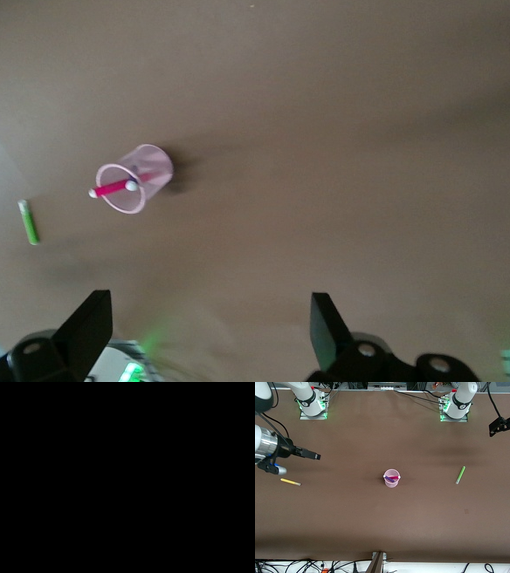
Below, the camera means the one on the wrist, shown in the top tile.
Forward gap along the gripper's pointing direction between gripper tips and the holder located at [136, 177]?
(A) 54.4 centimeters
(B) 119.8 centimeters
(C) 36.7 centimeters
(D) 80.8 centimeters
C
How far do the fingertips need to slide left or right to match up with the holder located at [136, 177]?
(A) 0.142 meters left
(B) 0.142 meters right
A
